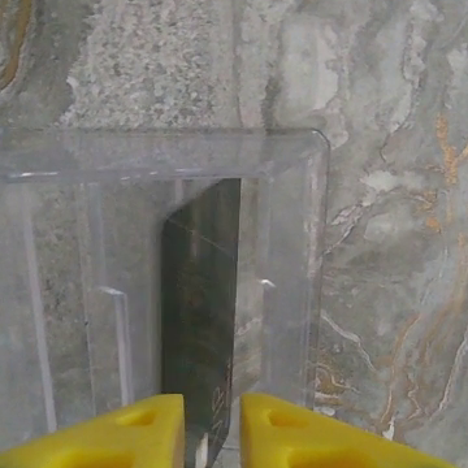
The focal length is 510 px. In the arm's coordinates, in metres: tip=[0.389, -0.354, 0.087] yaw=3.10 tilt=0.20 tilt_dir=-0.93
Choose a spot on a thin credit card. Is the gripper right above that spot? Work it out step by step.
Thin credit card: at (199, 235)
Where the gripper would land: (237, 293)
Error right in the picture ≈ -0.010 m
Error up in the picture ≈ 0.019 m
Picture right, in the arm's axes = (cos(yaw), sin(yaw)) = (cos(3.10), sin(3.10)) = (-0.999, 0.042)
Picture up, in the arm's axes = (-sin(yaw), cos(yaw)) = (-0.042, -0.999)
Move = error right × picture right + error up × picture up = -0.010 × (-0.999, 0.042) + 0.019 × (-0.042, -0.999) = (0.009, -0.019) m
Target = tip + move = (0.389, -0.354) + (0.009, -0.019) = (0.398, -0.373) m
Length of the move = √(0.009² + (-0.019)²) = 0.021 m
Lined up (within 0.02 m)? 0.021 ≥ 0.02, so no
